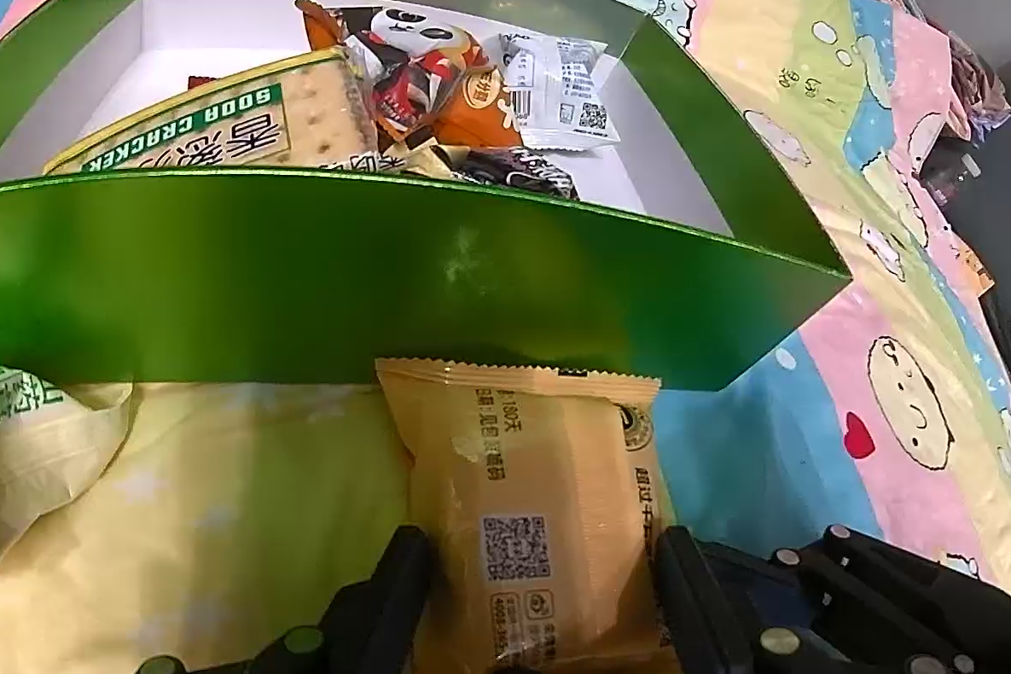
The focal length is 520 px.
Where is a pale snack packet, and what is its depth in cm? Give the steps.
Position in the image: (540, 503)
Opposite edges: (420, 525), (670, 514)
Size in pixels = √((670 - 420)² + (525 - 514)²) = 250 px
Actual size ≈ 5.9 cm
Distance from the camera = focal length · actual size / size in pixels = 520 · 5.9 / 250 = 12.3 cm
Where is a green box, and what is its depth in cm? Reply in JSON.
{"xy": [217, 272], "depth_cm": 8.4}
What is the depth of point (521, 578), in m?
0.103
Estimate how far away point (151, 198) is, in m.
0.063
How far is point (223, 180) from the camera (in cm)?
6.6
